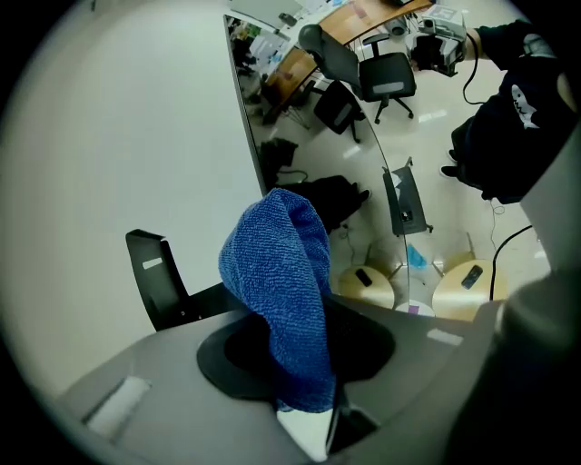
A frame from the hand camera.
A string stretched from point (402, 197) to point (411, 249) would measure 85.4 centimetres.
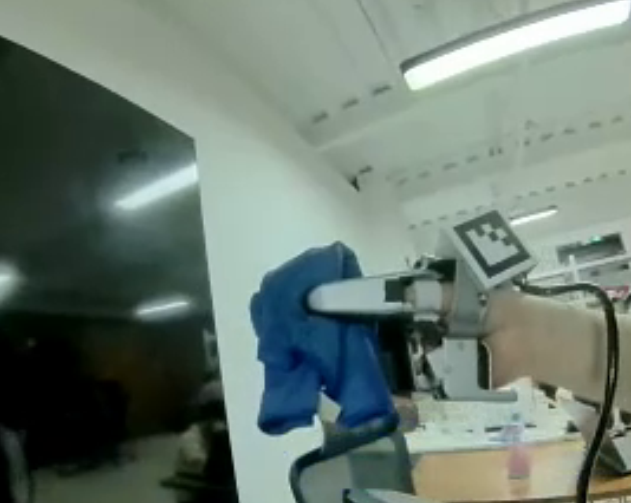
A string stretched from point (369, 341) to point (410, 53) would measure 229.4 centimetres.
